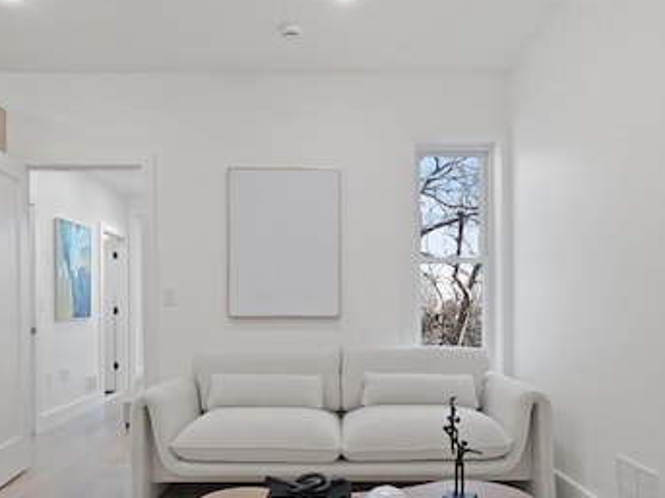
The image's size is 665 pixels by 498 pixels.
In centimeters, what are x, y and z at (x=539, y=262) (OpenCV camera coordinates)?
(122, 10, 310)

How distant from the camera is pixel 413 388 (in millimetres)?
2964

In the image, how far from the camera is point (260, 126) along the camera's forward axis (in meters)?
3.66

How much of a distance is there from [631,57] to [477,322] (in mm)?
1959

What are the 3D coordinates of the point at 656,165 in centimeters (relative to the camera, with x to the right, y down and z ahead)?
(124, -31, 207)

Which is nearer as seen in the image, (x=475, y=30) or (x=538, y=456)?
(x=538, y=456)

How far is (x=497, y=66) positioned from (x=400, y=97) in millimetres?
653

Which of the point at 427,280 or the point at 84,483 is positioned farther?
the point at 427,280

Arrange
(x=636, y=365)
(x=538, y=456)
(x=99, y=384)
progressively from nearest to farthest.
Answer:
(x=636, y=365) → (x=538, y=456) → (x=99, y=384)

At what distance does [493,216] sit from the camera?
374cm

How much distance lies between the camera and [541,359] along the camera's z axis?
3033mm

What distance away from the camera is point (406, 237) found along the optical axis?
3.60 meters

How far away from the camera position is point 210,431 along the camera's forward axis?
2535 mm

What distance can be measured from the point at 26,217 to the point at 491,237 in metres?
3.12

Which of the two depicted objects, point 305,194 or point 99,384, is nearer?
point 305,194

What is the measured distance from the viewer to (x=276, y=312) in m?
3.49

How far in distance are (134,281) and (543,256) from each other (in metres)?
5.51

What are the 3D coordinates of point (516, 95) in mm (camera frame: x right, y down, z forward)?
(1192, -966, 3547)

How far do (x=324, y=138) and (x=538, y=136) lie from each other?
4.40ft

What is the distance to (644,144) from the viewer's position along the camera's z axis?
2151 mm

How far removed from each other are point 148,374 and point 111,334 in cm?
322

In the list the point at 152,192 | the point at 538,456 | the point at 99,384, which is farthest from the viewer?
the point at 99,384

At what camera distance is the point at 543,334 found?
3.02m
